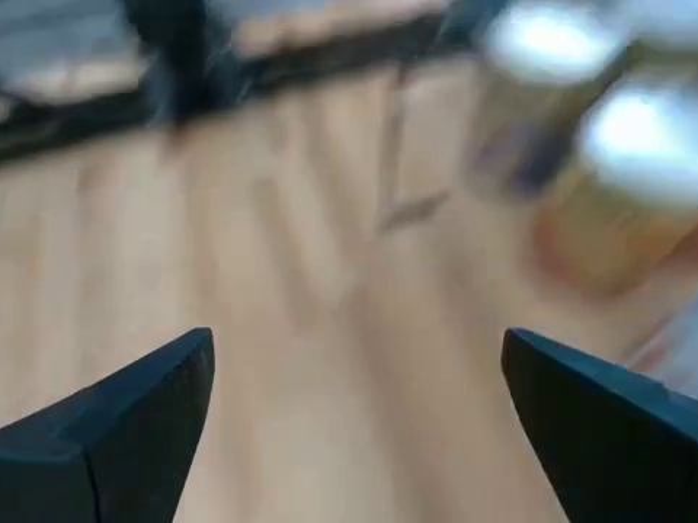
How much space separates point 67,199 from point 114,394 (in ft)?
1.825

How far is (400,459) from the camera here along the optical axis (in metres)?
0.375

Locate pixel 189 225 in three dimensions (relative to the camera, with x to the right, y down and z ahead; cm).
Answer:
(-17.3, -3.9, 50.6)

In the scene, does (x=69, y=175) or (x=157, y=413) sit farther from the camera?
(x=69, y=175)

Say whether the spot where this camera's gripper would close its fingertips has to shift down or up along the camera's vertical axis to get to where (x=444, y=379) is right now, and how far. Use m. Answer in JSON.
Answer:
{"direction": "down", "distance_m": 0.082}

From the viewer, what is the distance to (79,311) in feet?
1.485

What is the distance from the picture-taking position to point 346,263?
0.474 m

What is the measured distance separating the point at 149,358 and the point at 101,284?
441 mm

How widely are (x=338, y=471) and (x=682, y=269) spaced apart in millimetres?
273

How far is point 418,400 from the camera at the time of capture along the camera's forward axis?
399mm

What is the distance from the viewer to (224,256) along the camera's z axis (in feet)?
1.584

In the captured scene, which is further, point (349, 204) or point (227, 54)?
point (227, 54)

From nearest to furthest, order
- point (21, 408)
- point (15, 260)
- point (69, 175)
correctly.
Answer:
point (21, 408) → point (15, 260) → point (69, 175)

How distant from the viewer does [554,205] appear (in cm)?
25.5

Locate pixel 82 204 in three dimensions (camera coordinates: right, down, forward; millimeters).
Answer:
(-308, -66, 528)

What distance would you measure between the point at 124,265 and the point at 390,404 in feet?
1.000

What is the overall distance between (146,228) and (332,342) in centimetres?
24.5

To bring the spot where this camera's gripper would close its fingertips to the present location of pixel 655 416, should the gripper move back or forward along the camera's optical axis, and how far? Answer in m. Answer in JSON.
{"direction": "back", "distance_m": 0.042}

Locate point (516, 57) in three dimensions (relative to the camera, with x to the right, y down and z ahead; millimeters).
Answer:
(87, -106, 250)

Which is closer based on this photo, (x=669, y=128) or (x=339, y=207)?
(x=669, y=128)

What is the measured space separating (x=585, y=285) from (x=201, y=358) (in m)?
0.233

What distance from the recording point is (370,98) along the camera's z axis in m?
0.605

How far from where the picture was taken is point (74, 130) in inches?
22.75

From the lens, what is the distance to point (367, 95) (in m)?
0.608

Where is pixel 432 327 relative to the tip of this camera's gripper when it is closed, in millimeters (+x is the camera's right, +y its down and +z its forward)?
(71, 41, 325)

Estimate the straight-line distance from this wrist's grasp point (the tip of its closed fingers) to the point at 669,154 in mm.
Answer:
180

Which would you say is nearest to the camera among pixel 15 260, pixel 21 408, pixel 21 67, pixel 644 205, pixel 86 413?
pixel 86 413
